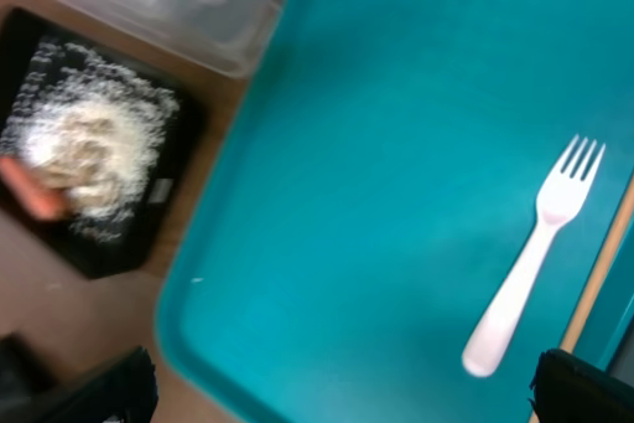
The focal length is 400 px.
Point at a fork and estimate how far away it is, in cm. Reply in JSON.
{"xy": [566, 185], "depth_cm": 24.4}
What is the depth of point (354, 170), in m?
0.30
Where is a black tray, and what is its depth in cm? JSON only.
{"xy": [102, 259], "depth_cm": 35.6}
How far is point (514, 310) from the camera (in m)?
0.25
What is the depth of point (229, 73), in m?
0.34
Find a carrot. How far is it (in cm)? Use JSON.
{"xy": [41, 199], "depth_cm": 39.2}
